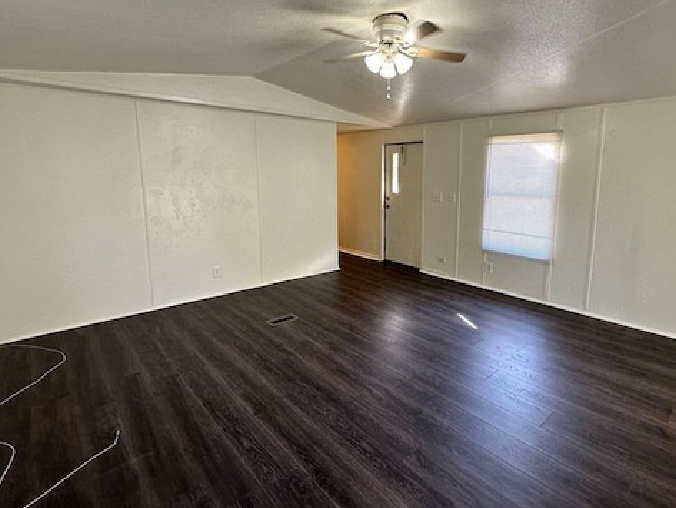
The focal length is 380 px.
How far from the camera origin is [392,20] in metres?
2.27

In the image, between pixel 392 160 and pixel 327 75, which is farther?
pixel 392 160

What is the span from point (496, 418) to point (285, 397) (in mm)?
1378

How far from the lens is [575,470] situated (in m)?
1.92

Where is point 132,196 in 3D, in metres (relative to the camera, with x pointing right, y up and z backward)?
(-2.08, 0.61, -4.05)

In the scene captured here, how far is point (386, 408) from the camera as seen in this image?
2.49m

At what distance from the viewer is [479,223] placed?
4776mm

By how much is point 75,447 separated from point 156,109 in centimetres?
311

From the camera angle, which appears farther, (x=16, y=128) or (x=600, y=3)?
(x=16, y=128)

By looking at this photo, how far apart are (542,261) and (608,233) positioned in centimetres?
76

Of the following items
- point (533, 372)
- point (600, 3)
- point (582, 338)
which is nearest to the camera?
point (600, 3)

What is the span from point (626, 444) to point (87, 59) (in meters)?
4.63

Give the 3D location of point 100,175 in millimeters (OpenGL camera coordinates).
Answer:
(-2274, 787, -3854)

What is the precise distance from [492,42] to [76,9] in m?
2.61

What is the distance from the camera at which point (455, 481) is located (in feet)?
6.25

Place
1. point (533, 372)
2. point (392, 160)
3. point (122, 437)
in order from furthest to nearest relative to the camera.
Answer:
point (392, 160)
point (533, 372)
point (122, 437)

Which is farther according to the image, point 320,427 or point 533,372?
point 533,372

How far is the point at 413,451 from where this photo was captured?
6.96ft

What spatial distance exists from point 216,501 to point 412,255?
180 inches

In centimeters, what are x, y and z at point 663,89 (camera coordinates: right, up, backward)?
(282, 142, -288)

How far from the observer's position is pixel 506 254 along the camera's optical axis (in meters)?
4.52

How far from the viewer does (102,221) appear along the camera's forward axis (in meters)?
3.93

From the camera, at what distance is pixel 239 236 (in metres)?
4.83
